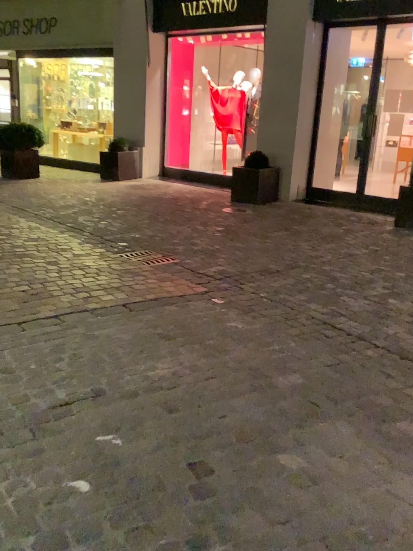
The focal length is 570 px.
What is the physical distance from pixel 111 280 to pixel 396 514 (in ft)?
9.22

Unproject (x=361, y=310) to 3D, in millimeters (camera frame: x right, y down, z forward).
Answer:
(1058, 241, 3974)

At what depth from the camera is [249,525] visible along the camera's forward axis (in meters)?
1.80

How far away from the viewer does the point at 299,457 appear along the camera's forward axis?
7.16ft

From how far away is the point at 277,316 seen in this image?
3.75 m

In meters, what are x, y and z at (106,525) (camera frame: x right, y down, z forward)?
(-0.31, 0.76, 1.76)

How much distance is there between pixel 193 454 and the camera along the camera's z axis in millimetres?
2155

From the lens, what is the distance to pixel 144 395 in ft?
8.49

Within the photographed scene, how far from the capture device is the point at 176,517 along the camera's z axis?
5.96 ft

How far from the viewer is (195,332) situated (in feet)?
11.0

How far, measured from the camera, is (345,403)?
105 inches

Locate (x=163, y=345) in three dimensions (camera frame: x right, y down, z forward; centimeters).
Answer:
(-24, 39, 314)

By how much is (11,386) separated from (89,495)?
89 centimetres

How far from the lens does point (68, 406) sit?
245 centimetres

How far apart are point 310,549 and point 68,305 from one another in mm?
2398

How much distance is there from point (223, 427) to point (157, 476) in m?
0.42
